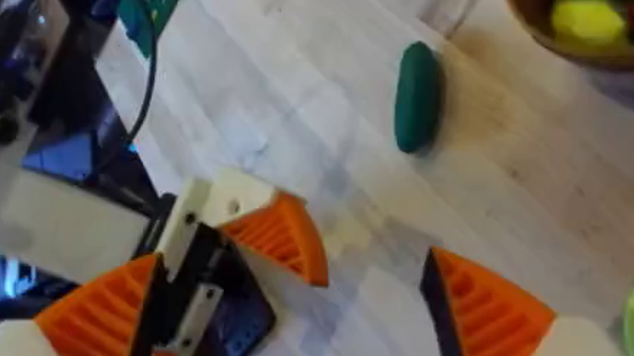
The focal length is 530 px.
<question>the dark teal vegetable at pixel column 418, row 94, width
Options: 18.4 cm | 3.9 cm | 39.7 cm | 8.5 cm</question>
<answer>3.9 cm</answer>
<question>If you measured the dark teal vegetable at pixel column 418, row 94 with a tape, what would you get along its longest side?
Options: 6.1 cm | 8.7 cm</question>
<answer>8.7 cm</answer>
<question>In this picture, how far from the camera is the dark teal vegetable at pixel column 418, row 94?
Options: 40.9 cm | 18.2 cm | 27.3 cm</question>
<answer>40.9 cm</answer>
